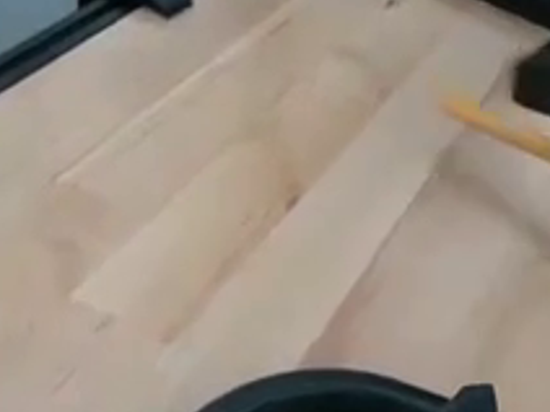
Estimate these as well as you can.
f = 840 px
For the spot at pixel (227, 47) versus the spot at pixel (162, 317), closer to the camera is the spot at pixel (162, 317).
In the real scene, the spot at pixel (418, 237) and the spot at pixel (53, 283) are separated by 160 mm, point to point.
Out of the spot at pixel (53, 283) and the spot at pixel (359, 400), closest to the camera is the spot at pixel (359, 400).
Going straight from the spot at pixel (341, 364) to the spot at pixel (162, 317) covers 73 mm.
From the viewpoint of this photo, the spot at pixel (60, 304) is 350 mm away.
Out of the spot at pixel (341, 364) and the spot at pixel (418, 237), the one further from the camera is the spot at pixel (418, 237).
